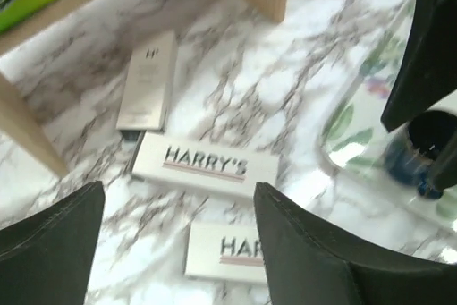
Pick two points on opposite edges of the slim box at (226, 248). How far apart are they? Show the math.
Actual size ≈ 5.5 cm
Edges: (225, 279), (228, 225)
Size in the image = √((228 - 225)² + (279 - 225)²) = 54 px
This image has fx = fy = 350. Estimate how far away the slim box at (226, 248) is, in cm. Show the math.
Depth = focal length · actual size / size in the image = 350 · 5.5 / 54 = 35.6 cm
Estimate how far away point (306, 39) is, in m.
0.513
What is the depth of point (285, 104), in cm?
46.9
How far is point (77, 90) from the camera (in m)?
0.524
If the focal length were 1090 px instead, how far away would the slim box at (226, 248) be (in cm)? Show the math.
Depth = focal length · actual size / size in the image = 1090 · 5.5 / 54 = 111.0 cm
